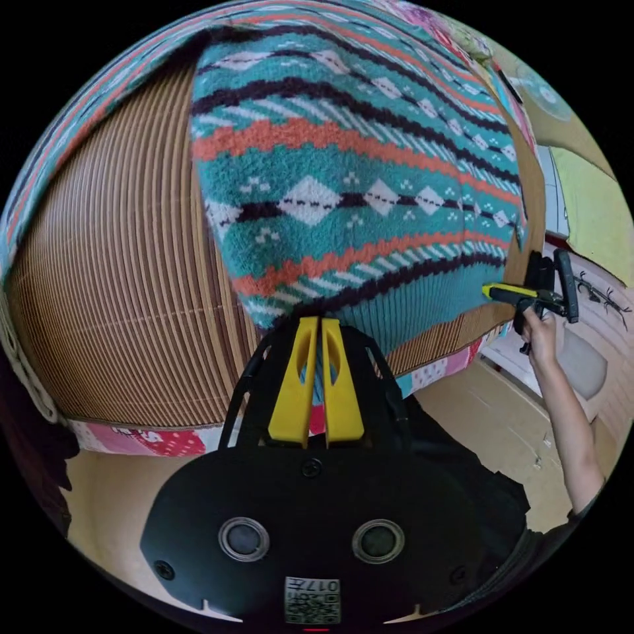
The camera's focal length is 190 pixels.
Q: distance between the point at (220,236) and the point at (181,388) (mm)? around 132 mm
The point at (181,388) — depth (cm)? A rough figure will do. around 13 cm
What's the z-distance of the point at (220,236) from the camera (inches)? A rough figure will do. around 4 in
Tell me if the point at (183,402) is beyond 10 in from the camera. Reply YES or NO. NO
